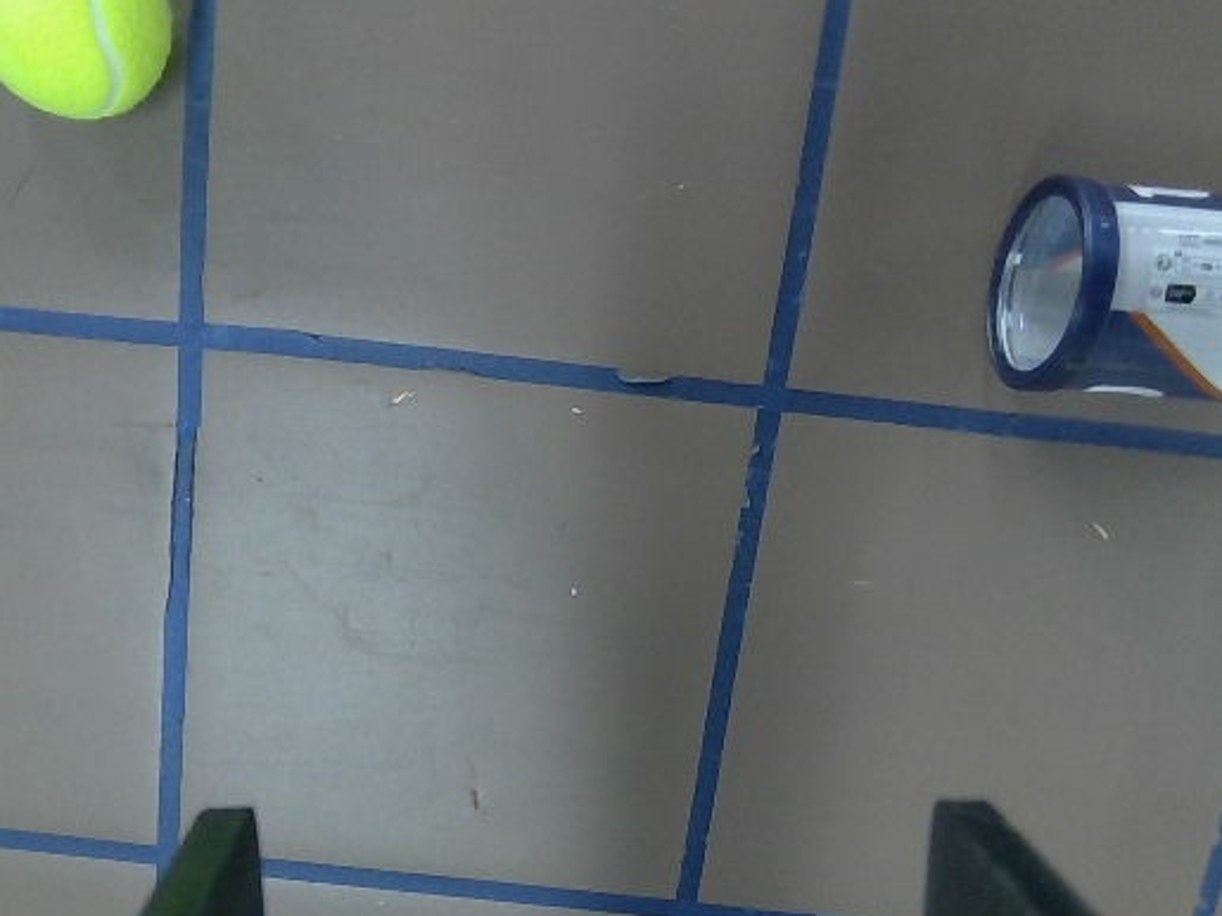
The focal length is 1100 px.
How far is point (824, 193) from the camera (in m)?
0.44
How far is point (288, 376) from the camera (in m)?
0.46
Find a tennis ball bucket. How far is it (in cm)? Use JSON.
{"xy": [1123, 281], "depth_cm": 38.1}
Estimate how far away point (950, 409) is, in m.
0.46
